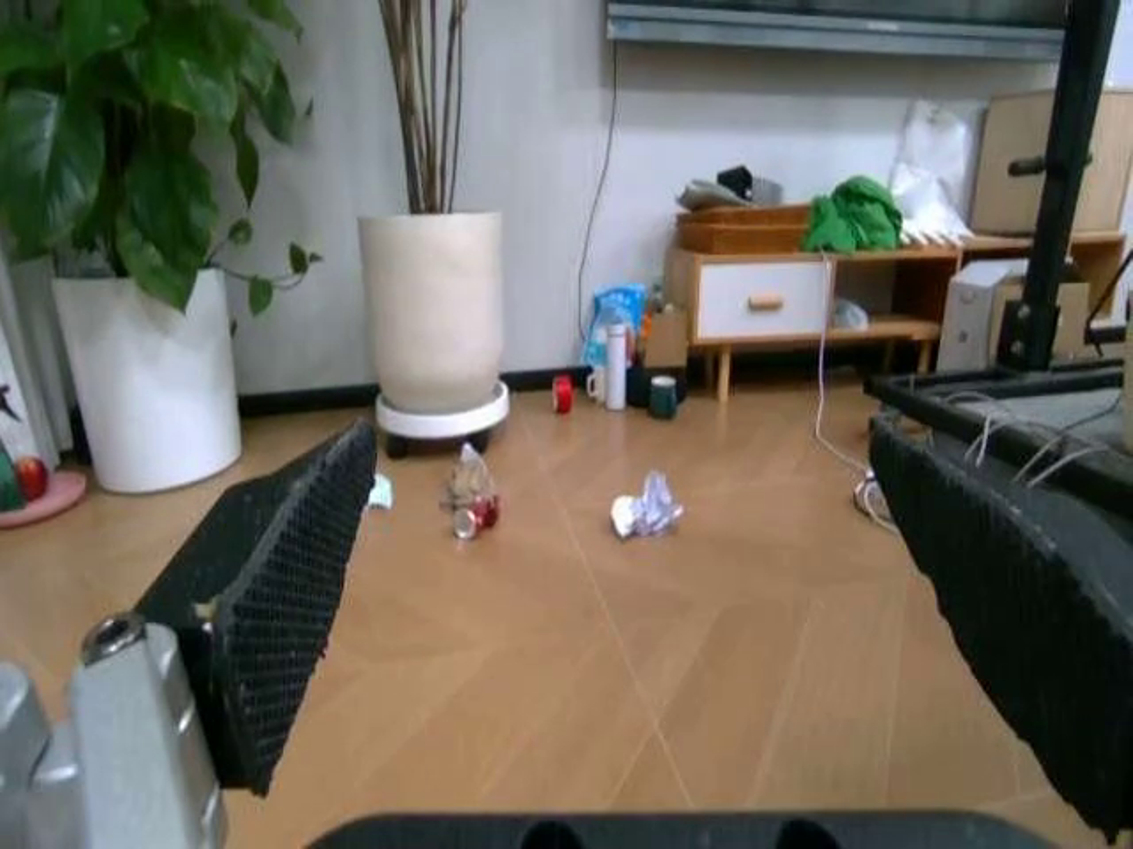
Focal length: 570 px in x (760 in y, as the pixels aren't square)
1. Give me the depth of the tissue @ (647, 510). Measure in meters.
around 1.278 meters
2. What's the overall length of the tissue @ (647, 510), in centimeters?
around 14.9 centimeters
